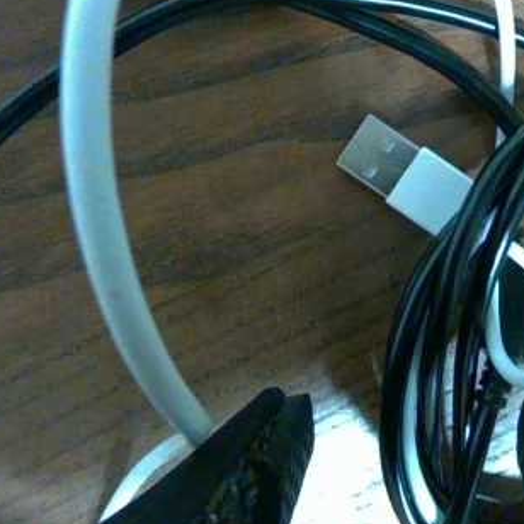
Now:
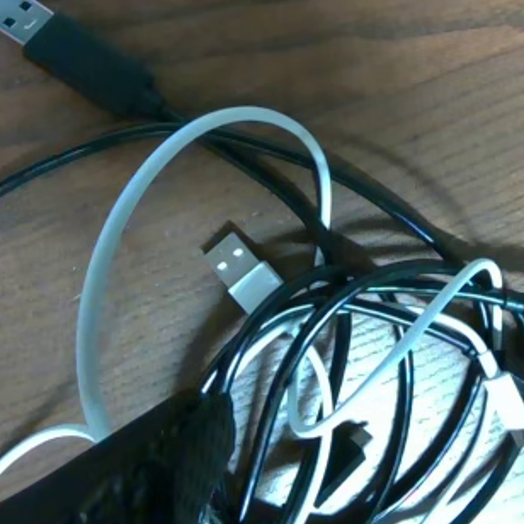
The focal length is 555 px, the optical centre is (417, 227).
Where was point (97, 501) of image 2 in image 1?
on the gripper
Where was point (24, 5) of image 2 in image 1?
out of view
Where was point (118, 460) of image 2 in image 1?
on the gripper
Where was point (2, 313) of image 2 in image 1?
out of view
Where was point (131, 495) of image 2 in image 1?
on the gripper
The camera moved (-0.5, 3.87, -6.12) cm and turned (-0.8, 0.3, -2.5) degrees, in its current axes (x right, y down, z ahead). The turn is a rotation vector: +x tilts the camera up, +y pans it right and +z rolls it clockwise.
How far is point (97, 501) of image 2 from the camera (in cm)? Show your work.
Same point in image 1: it moves with the camera, so can't triangulate
Depth ≈ 6.4 cm
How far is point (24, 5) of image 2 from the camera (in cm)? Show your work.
Same point in image 1: out of view, so can't triangulate
Depth ≈ 14.0 cm
